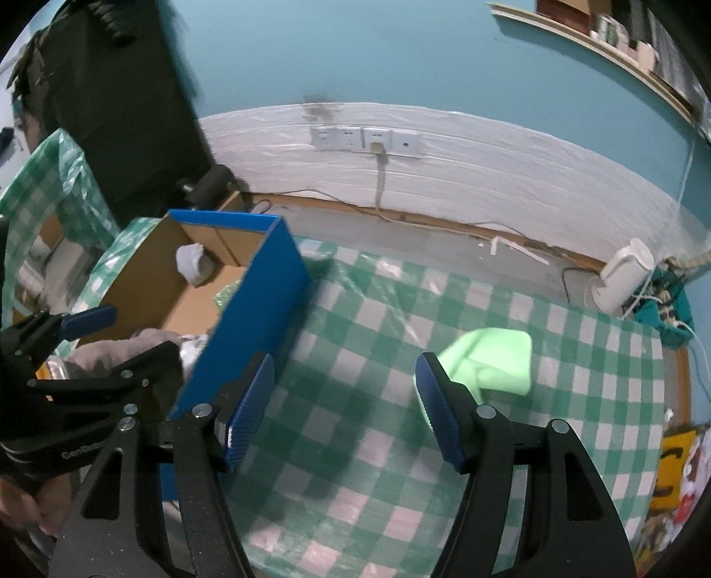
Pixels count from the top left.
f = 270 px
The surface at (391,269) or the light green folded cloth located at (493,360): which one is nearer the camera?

light green folded cloth located at (493,360)

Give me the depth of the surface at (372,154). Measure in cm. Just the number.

76.6

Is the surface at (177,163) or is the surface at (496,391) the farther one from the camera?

surface at (177,163)

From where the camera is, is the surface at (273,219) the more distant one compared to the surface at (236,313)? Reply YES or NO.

YES.

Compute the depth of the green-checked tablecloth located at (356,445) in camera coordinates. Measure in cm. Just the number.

24.6

